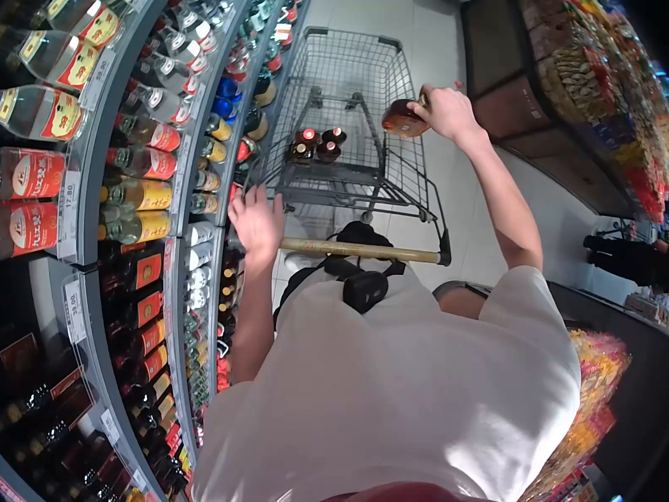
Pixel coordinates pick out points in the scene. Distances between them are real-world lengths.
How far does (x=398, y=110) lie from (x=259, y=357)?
1.906ft

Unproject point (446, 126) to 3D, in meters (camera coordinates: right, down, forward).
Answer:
(0.197, -0.213, 0.375)

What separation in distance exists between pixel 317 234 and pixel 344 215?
21.6cm

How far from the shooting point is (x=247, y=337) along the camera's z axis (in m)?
0.420

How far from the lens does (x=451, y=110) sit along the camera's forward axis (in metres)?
0.368

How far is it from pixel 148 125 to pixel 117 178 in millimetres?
144

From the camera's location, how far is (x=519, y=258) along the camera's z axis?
0.358 meters

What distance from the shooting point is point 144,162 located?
404 mm

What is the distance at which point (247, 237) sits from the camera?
49.1cm

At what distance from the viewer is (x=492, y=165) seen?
340mm

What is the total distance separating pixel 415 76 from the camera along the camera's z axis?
4.137 ft

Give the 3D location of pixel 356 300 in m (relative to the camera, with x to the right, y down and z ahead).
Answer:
(0.034, 0.074, 0.382)

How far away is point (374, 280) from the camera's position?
0.413m

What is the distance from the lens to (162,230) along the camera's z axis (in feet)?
1.685

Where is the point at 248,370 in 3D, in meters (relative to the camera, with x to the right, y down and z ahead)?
(-0.153, 0.218, 0.412)
